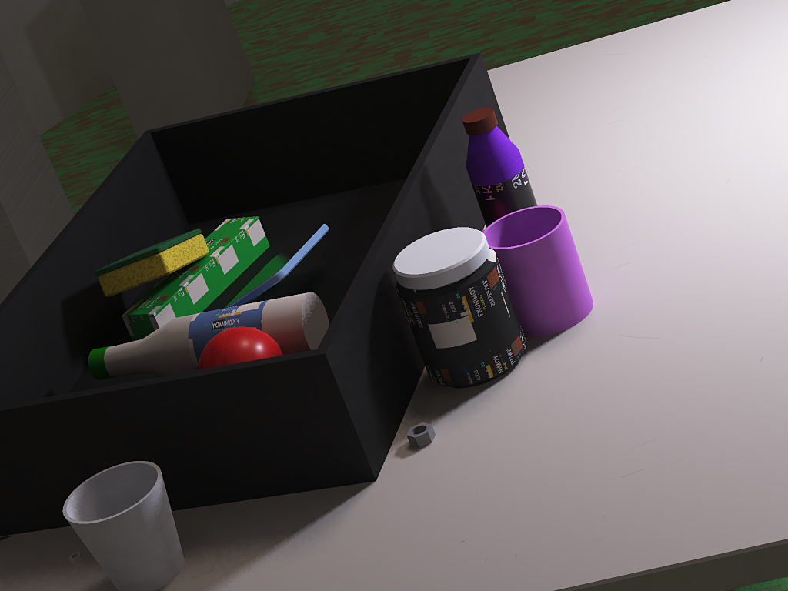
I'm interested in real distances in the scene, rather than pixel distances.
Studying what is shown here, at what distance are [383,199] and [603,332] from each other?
18.60 inches

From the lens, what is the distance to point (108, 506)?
144.9cm

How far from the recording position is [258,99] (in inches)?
204.78

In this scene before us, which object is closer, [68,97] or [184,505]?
[184,505]

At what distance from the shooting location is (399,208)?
5.271 feet

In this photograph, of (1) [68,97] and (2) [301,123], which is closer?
(2) [301,123]

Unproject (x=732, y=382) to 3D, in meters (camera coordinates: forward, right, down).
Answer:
(1.407, 0.259, 0.066)

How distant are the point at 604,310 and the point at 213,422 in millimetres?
355

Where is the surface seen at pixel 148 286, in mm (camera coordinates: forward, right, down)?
(1961, -261, -9)

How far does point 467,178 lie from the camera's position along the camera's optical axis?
179.3 centimetres

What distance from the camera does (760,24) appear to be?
2053 mm

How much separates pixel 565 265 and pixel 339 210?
0.469 m

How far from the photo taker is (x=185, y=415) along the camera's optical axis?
4.808 ft

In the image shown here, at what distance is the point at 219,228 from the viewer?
1.938m

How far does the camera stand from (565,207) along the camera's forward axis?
1793 millimetres

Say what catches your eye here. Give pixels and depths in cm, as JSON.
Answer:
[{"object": "jar", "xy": [459, 308], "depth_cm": 149.8}, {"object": "mug", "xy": [541, 269], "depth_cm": 154.5}]

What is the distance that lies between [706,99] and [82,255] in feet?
2.173

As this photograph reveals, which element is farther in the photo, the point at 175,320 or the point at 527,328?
the point at 175,320
